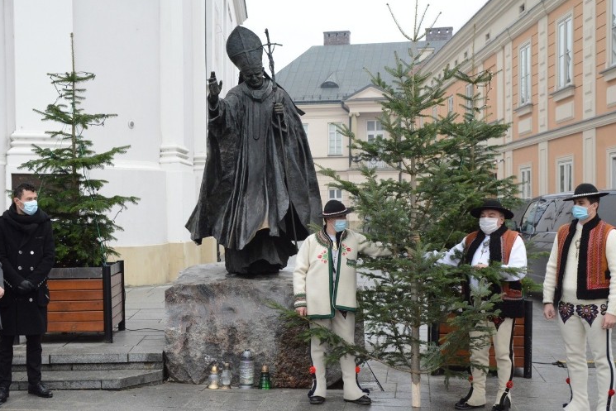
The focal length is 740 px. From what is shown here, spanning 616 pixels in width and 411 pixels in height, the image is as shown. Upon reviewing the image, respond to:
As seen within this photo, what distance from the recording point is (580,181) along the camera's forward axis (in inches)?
816

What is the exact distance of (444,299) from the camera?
5.70 meters

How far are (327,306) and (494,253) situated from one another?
139 cm

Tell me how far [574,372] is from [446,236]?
4.88 ft

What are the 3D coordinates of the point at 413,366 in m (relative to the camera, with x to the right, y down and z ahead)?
(0.84, 1.29, 5.93)

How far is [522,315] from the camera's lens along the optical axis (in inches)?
229

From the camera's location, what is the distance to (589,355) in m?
8.28

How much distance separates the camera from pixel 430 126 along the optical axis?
19.3ft

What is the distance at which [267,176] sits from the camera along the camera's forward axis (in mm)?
6827

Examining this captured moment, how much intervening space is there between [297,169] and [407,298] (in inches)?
67.5

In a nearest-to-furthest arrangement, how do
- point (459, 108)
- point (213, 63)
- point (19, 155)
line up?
point (19, 155) < point (213, 63) < point (459, 108)

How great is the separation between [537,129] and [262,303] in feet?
64.4

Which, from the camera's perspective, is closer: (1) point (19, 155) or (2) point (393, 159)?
(2) point (393, 159)

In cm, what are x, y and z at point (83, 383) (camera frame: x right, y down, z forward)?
(-197, 157, 647)

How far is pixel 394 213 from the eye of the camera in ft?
18.3

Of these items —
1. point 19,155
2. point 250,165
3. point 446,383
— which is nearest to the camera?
point 446,383

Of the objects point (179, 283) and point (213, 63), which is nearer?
point (179, 283)

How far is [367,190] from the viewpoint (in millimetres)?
5838

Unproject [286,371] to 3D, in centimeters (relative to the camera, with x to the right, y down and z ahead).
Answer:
(-19, 148, 657)

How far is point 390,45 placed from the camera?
59.8 meters

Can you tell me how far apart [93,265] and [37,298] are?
1394 mm

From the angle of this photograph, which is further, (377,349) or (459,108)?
(459,108)

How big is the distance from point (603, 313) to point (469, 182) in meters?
1.93
